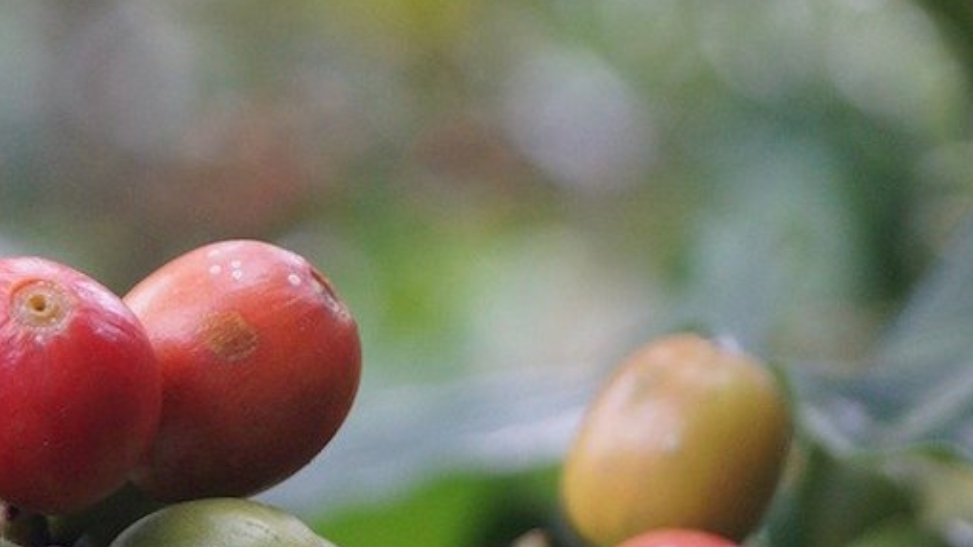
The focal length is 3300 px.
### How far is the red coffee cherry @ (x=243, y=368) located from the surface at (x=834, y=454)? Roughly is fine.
6 cm.

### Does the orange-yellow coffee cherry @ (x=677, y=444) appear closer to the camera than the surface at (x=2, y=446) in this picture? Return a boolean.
False

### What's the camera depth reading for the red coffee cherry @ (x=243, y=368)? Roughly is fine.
18 cm.

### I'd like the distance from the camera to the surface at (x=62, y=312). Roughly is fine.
17 cm.

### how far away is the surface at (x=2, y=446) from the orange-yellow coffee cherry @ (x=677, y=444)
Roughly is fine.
5 cm.

